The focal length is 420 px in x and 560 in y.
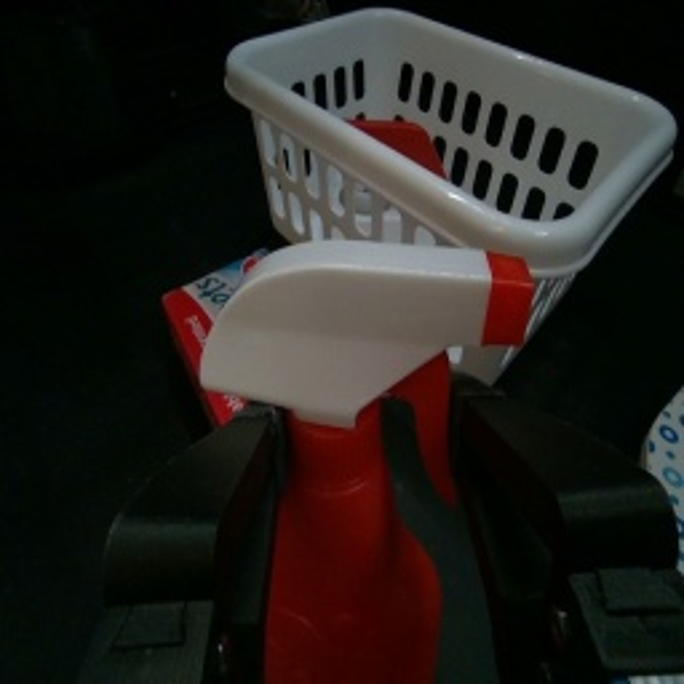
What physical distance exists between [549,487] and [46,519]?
0.815ft

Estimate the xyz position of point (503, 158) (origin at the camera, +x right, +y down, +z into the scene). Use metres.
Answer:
(0.142, -0.120, 0.371)

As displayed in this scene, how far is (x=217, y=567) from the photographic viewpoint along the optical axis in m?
0.072

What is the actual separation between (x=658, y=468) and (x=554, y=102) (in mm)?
220

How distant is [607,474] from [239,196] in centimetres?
41.3

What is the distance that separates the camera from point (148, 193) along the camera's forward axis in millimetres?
436

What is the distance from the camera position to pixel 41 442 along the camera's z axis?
249 millimetres

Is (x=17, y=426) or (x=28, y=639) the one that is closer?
(x=28, y=639)

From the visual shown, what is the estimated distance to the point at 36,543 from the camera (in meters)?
0.213

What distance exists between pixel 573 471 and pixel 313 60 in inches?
13.71

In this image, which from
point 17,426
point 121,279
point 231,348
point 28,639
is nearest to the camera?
point 231,348

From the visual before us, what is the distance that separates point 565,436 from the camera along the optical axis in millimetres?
92

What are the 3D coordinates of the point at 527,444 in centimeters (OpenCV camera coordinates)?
(4.0, 1.7, 9.1)

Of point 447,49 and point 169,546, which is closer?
point 169,546

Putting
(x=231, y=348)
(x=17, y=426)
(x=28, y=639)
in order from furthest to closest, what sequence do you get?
(x=17, y=426), (x=28, y=639), (x=231, y=348)

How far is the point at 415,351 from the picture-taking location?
0.096 meters

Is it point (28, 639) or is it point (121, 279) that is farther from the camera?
point (121, 279)

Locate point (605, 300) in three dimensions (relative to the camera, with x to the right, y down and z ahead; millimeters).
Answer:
(220, -25, 351)

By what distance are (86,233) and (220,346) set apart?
0.366 metres

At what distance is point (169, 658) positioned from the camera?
2.60 inches

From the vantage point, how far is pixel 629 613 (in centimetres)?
6.8

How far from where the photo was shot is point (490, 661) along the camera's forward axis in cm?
19.2
